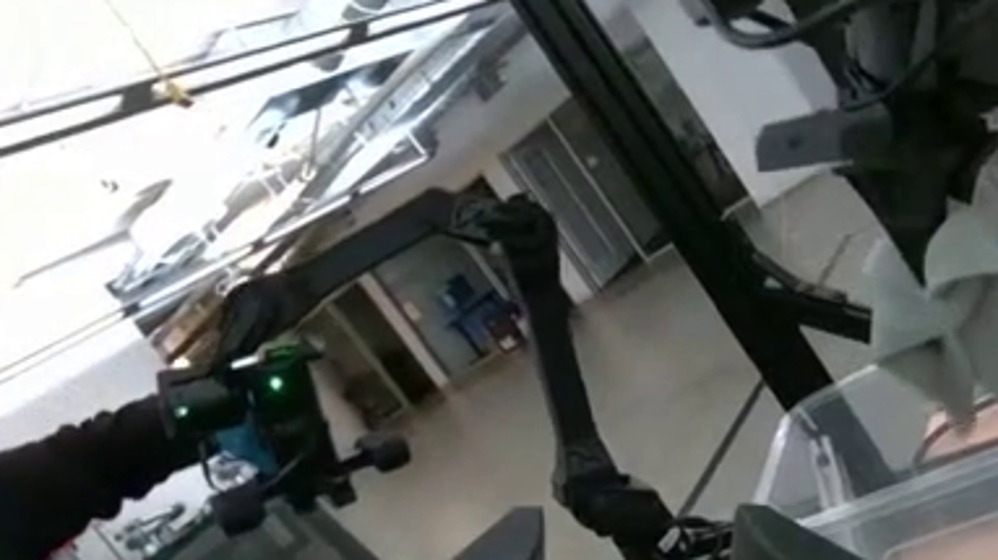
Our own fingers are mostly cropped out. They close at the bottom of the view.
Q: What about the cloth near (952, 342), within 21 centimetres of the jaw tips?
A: No
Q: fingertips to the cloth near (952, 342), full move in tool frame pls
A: Right by 20.7 centimetres, then down by 7.7 centimetres, then forward by 34.3 centimetres
